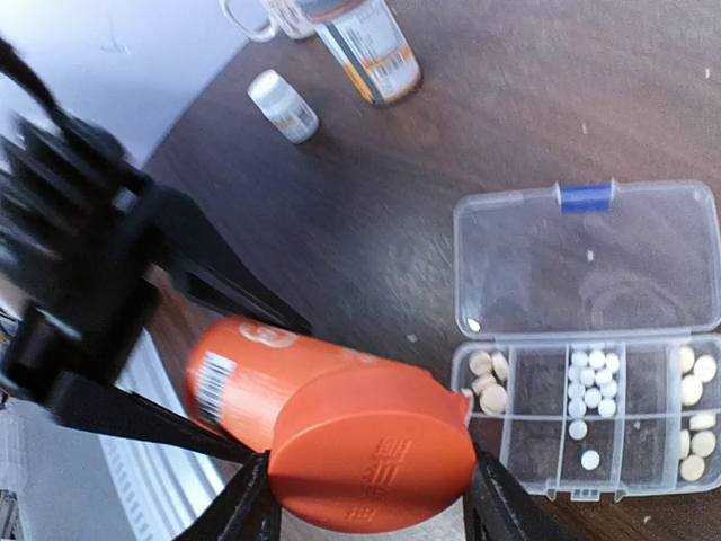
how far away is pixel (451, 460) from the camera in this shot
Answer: 79 millimetres.
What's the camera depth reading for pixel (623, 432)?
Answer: 129 millimetres.
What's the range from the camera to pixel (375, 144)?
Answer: 270 millimetres.
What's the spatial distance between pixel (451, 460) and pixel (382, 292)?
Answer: 143 millimetres.
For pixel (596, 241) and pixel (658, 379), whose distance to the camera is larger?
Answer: Pixel (596, 241).
